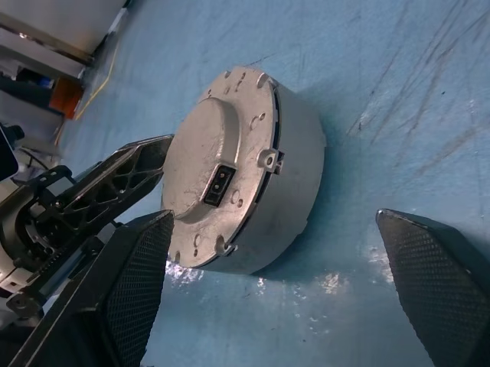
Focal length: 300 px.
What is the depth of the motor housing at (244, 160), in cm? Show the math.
Real size ≈ 8.7 cm
Edges: (229, 272), (257, 69)
Size in the image = √((257 − 229)² + (272 − 69)²) = 205 px
Distance = focal length × real size / size in the image = 300 × 8.7 / 205 = 12.7 cm
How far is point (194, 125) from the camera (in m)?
0.142
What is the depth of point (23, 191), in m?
0.154
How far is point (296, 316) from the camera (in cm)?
13.3
